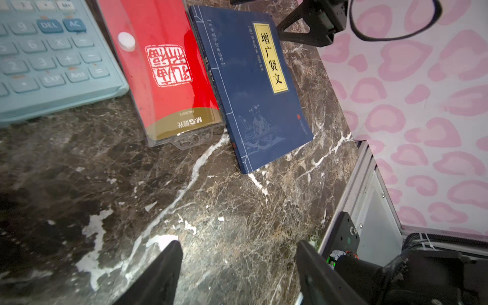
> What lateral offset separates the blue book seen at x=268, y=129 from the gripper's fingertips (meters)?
0.044 right
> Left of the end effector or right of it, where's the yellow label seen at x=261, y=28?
right
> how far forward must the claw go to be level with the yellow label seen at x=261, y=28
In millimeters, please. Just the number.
227
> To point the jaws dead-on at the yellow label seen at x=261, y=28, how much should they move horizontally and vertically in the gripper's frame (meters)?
0.038 right, 0.127 up
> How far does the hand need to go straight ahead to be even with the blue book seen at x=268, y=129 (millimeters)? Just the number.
154
